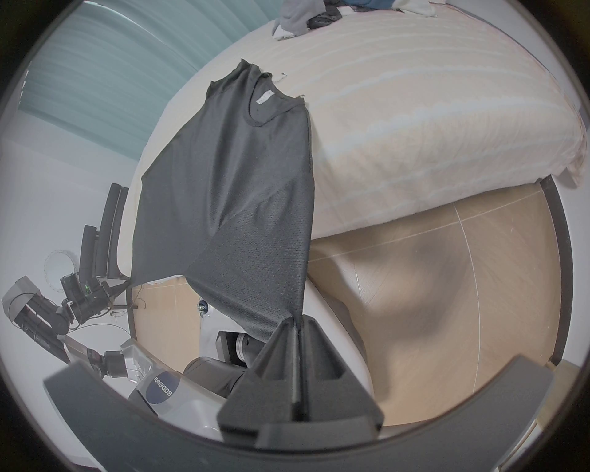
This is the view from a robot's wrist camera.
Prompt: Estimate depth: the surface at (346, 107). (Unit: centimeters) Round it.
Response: 15 centimeters

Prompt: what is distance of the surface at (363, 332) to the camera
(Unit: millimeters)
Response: 448 millimeters

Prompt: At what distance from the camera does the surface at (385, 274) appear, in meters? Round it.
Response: 0.46 meters

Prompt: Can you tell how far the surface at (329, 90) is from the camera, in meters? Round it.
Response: 0.16 meters

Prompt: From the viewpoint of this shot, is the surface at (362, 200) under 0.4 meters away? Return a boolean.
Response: true

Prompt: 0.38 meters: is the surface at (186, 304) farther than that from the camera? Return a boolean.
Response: true

